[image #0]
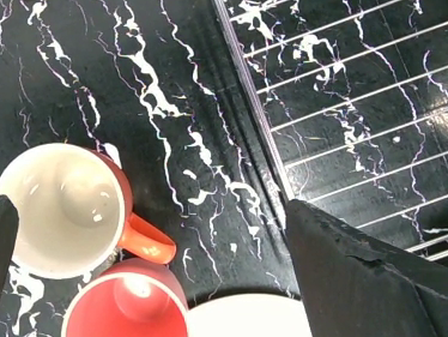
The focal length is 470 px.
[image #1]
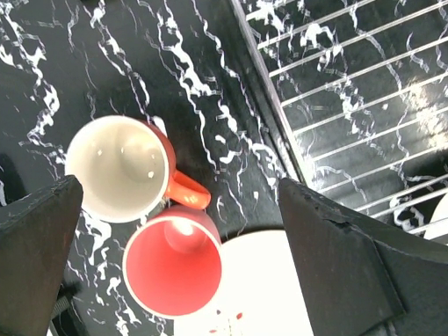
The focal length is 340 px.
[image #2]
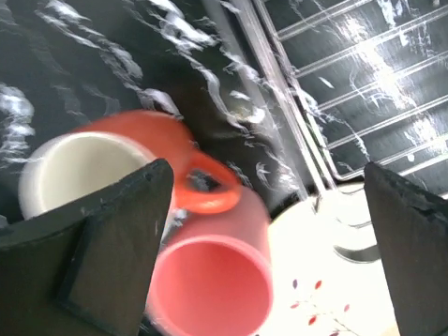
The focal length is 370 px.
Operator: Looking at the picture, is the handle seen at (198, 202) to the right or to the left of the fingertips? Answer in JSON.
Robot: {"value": "left"}
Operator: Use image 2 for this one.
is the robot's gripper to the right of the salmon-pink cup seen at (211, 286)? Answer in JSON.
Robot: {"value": true}
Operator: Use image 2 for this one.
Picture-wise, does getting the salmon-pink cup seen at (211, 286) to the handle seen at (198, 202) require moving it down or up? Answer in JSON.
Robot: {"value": "up"}
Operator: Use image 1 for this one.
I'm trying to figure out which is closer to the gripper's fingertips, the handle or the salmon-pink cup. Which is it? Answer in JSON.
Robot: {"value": "handle"}
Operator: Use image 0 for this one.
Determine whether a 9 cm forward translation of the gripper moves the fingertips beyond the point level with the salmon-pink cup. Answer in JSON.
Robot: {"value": true}
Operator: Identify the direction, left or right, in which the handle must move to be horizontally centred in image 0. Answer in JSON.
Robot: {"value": "right"}
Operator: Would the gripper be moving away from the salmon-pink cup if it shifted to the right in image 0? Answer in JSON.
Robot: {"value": true}
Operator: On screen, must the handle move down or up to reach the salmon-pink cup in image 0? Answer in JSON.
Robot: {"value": "down"}
